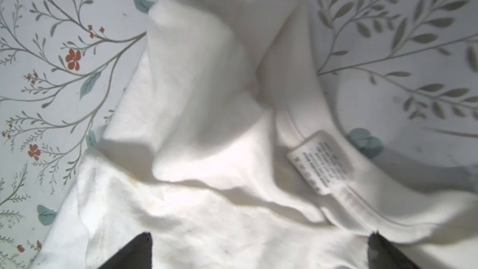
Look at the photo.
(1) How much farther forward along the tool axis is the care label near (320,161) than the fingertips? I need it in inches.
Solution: 1.6 in
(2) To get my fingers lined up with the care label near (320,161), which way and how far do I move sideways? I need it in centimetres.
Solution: Right: 3.6 cm
